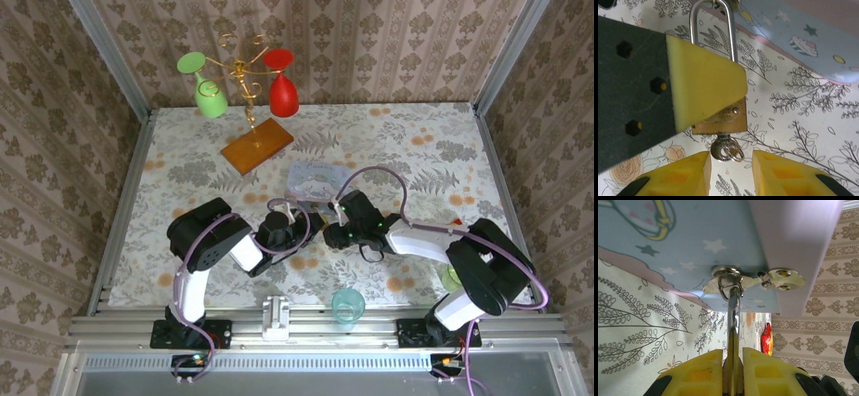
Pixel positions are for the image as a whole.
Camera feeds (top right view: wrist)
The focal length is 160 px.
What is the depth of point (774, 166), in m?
0.071
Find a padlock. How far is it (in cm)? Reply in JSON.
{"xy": [727, 119], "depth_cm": 8.2}
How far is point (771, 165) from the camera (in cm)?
7.2
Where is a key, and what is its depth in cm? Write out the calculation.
Pixel: (726, 148)
Edge pixels: (710, 147), (740, 147)
Apparent span = 740 − 710 = 30 px
Actual span ≈ 1.7 cm
Depth = focal length × actual span / apparent span = 160 × 1.7 / 30 = 9.1 cm
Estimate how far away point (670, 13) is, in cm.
15.0
